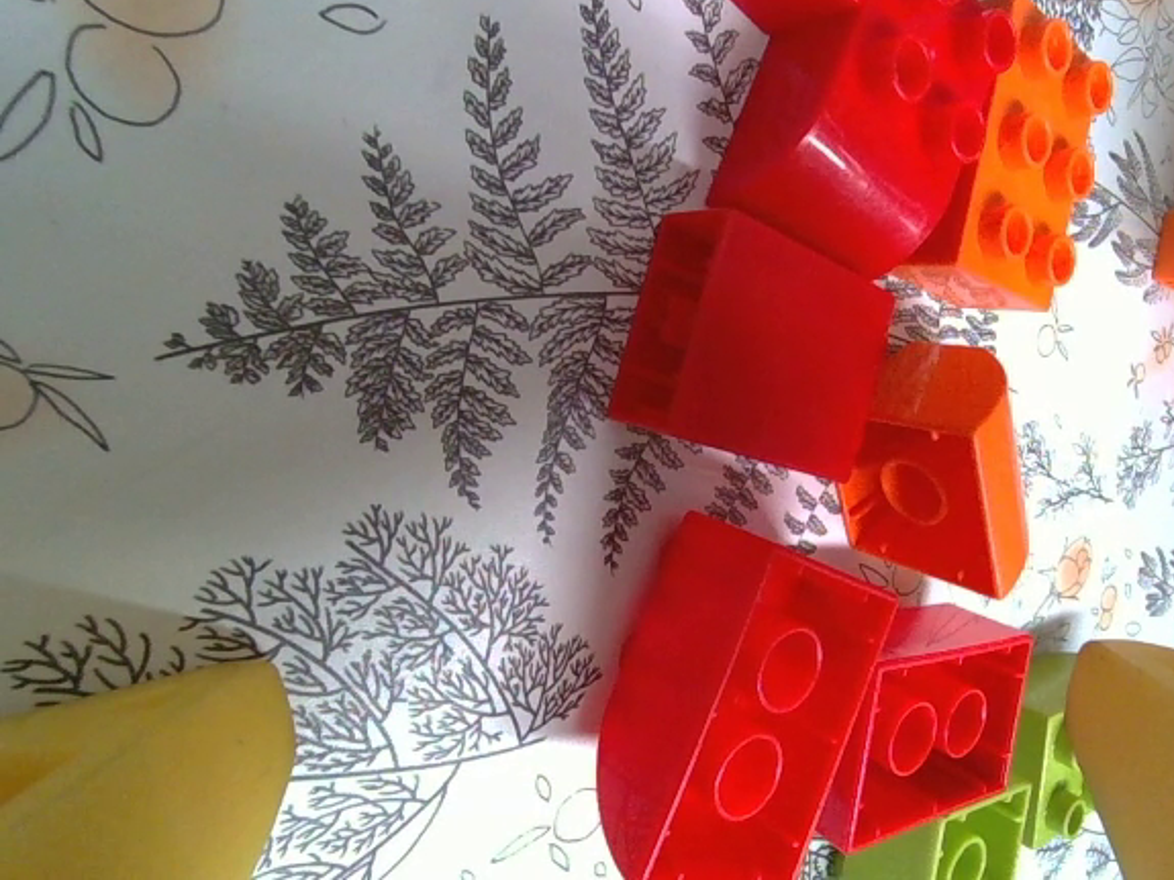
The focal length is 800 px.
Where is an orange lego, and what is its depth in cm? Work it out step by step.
Location: (1001, 252)
Opposite edges: (974, 305), (1067, 26)
Apparent size = sqrt((1067 - 974)^2 + (305 - 26)^2) = 294 px
Real size ≈ 5.0 cm
Depth = focal length * real size / apparent size = 800 * 5.0 / 294 = 13.6 cm
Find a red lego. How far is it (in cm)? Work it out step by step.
Location: (756, 644)
Opposite edges: (617, 678), (838, 763)
Apparent size = sqrt((838 - 617)^2 + (763 - 678)^2) = 237 px
Real size ≈ 3.6 cm
Depth = focal length * real size / apparent size = 800 * 3.6 / 237 = 12.2 cm
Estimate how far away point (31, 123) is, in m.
0.074
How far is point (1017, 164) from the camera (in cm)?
13.3
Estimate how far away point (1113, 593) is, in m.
0.226
